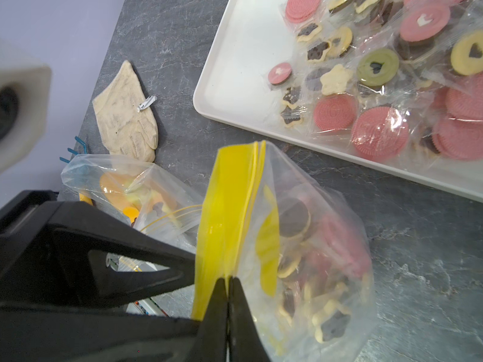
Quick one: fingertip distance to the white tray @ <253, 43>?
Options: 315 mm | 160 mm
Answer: 315 mm
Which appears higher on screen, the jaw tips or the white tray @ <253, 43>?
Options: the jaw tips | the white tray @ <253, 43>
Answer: the white tray @ <253, 43>
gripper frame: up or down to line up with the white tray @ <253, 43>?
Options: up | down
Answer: up
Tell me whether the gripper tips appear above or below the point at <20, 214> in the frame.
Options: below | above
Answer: below
